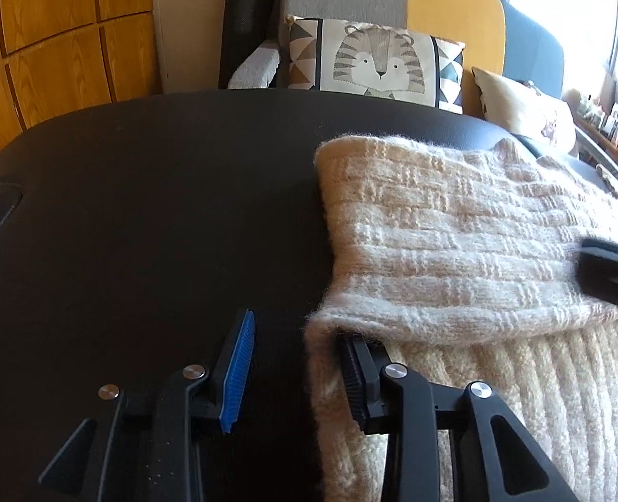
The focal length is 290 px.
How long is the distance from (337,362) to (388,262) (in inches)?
1.93

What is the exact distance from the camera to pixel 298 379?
0.12 metres

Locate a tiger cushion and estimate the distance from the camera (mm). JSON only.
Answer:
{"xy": [381, 65], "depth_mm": 613}

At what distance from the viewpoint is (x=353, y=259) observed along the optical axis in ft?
0.42

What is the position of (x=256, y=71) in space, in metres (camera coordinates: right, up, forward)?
(-0.092, 0.328, 0.449)

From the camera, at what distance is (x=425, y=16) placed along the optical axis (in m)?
0.60

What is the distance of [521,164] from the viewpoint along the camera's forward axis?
205 mm

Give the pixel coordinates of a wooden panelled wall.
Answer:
(60, 46)

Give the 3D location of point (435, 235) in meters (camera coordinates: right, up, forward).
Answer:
(0.065, 0.008, 0.138)

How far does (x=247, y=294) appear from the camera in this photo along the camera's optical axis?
5.53 inches

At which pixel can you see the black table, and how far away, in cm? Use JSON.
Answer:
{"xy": [131, 234], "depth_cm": 16.0}

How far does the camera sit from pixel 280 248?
0.16 m

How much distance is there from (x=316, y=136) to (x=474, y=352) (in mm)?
217

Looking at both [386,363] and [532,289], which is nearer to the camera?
[386,363]

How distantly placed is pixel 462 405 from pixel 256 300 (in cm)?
10.3

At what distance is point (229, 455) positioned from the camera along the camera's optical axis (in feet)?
0.29

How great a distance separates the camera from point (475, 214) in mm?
152

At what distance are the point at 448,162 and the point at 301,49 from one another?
2.115 feet

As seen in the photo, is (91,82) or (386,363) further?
(91,82)

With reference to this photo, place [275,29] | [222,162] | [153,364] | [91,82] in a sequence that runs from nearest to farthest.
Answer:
1. [153,364]
2. [222,162]
3. [91,82]
4. [275,29]

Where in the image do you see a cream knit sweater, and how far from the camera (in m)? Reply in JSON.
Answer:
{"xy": [461, 258], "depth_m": 0.128}
